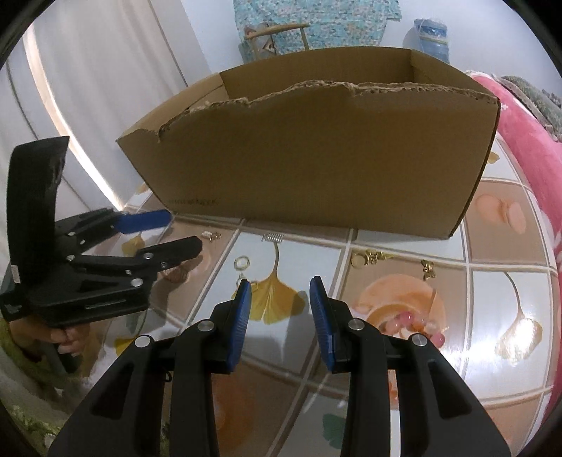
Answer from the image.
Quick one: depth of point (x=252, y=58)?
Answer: About 56.0 inches.
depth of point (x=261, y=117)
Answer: About 4.1 inches.
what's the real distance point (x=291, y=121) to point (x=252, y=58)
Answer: About 77.9 inches.
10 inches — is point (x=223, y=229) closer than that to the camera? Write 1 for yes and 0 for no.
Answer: 1
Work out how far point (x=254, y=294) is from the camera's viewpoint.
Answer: About 5.8 inches.
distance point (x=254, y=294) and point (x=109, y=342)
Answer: About 6.5 inches.
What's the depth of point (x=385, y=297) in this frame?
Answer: About 4.8 inches.
